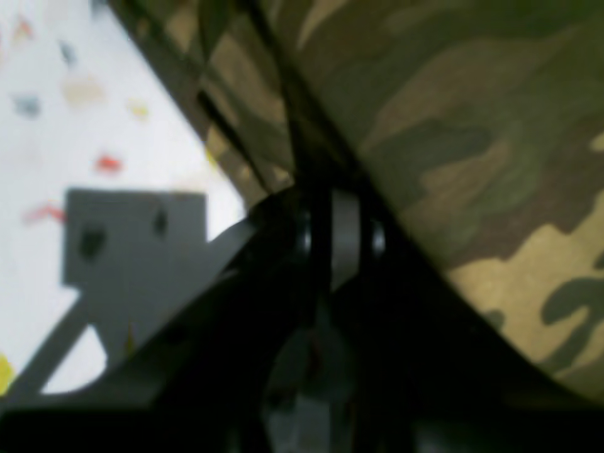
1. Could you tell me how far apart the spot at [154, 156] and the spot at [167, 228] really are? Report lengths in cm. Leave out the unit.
2.1
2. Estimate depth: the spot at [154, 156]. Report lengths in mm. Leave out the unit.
104
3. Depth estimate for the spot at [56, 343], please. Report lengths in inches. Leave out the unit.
3.8
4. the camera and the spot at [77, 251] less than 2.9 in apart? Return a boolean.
false
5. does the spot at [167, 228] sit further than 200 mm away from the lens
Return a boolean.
false
